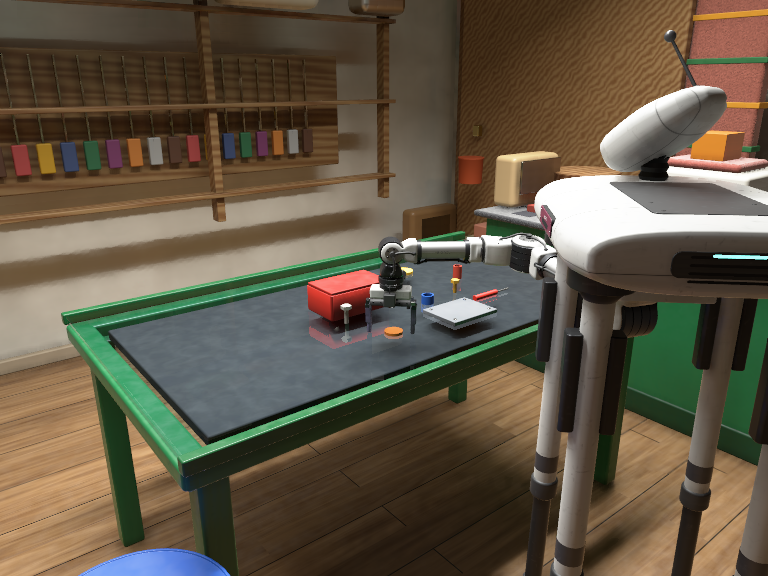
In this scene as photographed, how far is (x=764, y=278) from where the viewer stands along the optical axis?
0.782 meters

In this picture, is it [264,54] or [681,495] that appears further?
[264,54]

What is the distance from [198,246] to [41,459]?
5.890 ft

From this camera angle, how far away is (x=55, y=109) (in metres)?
2.938

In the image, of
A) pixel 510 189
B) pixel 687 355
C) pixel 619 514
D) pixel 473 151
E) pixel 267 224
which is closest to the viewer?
pixel 619 514

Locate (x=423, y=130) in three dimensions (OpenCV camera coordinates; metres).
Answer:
(0.321, -1.281, 4.985)

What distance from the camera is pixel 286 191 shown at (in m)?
4.344

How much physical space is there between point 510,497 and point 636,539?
448 millimetres

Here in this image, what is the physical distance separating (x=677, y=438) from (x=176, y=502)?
6.909 ft

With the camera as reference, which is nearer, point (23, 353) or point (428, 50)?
point (23, 353)

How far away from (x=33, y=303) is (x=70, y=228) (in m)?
0.477

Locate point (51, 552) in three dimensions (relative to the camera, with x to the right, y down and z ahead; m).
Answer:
(-1.112, 0.884, 2.049)

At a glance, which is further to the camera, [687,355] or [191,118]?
[191,118]

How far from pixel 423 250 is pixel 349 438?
1344 millimetres

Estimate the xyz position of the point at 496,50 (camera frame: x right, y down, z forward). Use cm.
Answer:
(79.2, -167.2, 431.4)

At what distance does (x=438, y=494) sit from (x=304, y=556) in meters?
0.568

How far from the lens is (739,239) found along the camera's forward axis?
0.774m

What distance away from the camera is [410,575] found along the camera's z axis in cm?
194.8

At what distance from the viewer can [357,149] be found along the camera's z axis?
463.1cm

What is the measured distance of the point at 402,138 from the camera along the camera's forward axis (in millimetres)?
4871

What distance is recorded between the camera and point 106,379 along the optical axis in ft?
5.041

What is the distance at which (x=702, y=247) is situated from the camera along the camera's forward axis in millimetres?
782

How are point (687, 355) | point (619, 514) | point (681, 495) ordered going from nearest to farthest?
point (681, 495) → point (619, 514) → point (687, 355)
